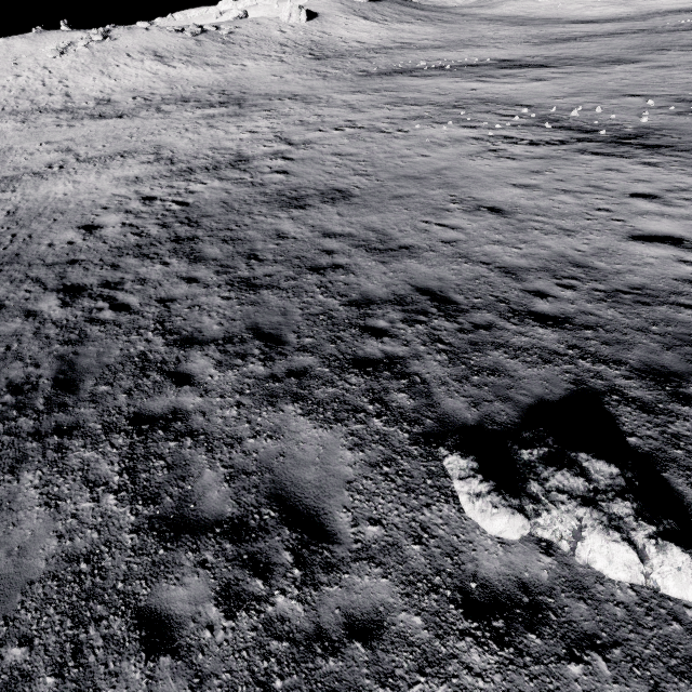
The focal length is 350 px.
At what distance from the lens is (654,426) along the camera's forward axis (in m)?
5.36

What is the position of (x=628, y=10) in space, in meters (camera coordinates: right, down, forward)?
(53.02, -62.95, 64.88)

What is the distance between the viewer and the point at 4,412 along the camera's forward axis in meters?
6.45

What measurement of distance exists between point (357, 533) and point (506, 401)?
331cm

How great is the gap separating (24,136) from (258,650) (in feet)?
129

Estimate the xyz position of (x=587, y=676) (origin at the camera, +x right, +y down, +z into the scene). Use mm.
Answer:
(2320, 3172, 3322)

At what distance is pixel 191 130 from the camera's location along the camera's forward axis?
24.2 m

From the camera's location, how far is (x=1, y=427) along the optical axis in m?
6.17

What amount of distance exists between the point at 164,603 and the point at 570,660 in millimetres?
4394

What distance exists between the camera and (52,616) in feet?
13.2

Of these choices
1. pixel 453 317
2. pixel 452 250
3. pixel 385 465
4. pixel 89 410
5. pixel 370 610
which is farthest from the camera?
pixel 452 250

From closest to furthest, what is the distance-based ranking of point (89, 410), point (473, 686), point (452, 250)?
point (473, 686) → point (89, 410) → point (452, 250)

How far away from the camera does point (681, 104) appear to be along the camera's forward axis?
753 inches

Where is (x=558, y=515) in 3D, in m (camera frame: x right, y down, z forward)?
(2.65, 2.11, 4.31)

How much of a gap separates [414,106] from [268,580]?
28.1 meters

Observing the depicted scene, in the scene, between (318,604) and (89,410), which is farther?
(89,410)

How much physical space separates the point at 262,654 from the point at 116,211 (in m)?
17.2

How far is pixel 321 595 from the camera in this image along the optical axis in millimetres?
4020

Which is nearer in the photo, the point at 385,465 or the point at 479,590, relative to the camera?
the point at 479,590

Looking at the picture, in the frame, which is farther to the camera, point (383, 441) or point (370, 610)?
point (383, 441)

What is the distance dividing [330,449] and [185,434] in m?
2.52

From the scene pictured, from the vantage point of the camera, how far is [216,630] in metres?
3.86

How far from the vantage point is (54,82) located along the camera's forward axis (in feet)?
125
